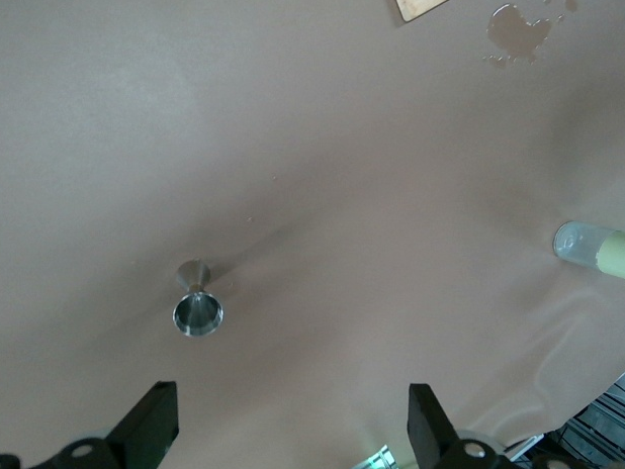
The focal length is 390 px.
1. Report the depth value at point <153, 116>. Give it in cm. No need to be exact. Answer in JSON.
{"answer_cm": 44}
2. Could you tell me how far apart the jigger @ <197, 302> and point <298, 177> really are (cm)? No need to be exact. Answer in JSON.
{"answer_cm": 20}
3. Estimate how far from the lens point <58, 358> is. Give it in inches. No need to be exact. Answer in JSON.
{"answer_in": 18}
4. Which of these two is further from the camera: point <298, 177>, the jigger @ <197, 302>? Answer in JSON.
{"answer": "point <298, 177>"}
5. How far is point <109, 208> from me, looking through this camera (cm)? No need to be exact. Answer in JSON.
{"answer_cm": 44}
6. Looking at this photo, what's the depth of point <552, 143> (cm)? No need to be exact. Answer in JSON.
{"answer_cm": 63}
